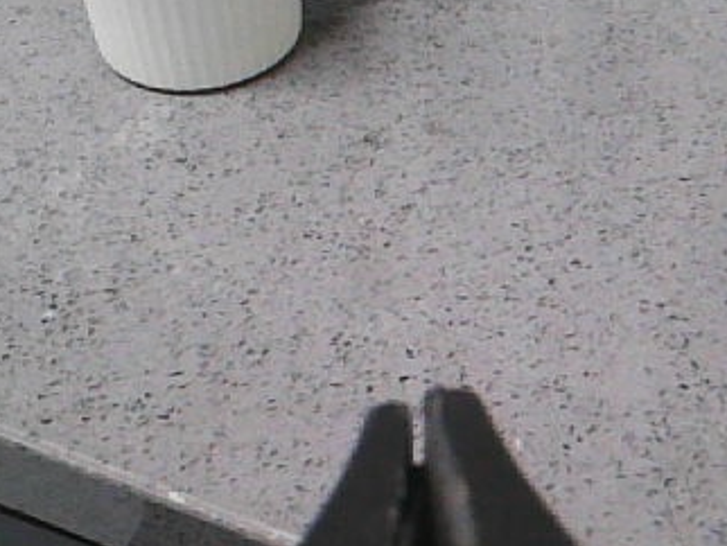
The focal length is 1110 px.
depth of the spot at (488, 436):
0.102 meters
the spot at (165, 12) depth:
0.367 meters
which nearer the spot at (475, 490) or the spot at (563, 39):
The spot at (475, 490)
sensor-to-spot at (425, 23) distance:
0.420 meters
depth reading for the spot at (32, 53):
0.415 meters
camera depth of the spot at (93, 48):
0.416 meters
